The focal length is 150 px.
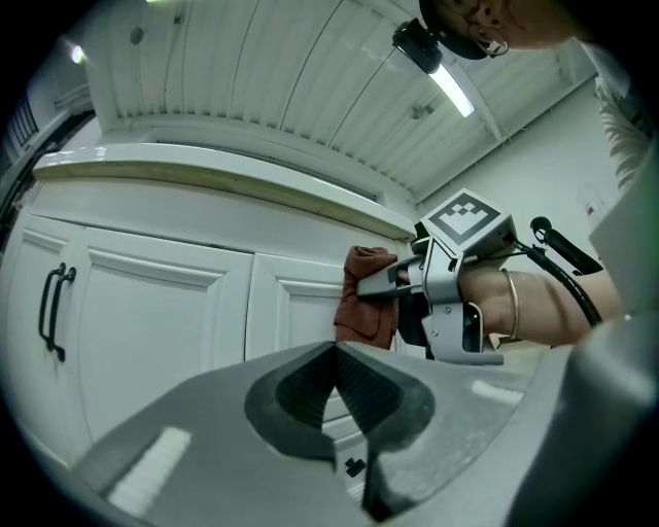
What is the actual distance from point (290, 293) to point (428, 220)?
18.6cm

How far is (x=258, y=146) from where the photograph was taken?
1.605 metres

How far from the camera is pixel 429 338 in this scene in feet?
0.408

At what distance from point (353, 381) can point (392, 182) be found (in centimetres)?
301.3

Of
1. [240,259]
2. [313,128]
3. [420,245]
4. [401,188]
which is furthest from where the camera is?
[401,188]

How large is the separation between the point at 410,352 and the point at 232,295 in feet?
1.076

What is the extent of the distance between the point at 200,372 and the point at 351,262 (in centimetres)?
22.6

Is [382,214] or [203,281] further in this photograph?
[382,214]

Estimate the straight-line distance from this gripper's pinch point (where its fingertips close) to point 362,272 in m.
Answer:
0.101

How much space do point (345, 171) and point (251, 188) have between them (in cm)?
221.3

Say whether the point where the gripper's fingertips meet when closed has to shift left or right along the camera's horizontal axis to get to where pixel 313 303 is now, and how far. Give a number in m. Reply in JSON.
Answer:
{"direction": "left", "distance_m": 0.032}

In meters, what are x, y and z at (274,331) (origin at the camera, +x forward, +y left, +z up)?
(0.175, 0.068, -0.082)

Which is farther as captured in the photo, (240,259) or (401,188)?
(401,188)

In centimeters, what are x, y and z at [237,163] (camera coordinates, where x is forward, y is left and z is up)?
(19.0, 14.0, 15.4)

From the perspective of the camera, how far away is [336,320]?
204mm

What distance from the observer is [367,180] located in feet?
7.103

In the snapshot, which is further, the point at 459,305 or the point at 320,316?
the point at 320,316

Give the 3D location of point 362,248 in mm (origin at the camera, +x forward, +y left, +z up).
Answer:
(209, -45, 22)

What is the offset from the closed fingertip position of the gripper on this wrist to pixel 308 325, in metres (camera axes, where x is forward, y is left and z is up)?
(0.091, 0.038, -0.030)

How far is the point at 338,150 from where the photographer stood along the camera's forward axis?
1984 millimetres

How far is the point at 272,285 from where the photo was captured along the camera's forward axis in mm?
191

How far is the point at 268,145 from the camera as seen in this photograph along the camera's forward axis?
5.305 feet

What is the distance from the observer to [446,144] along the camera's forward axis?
5.367 ft

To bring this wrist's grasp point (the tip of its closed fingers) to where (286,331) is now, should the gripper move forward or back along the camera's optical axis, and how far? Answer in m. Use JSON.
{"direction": "forward", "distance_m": 0.073}

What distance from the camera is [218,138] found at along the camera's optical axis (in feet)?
4.522

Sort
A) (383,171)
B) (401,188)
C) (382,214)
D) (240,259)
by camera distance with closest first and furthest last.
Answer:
1. (240,259)
2. (382,214)
3. (383,171)
4. (401,188)

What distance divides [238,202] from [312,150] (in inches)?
85.32
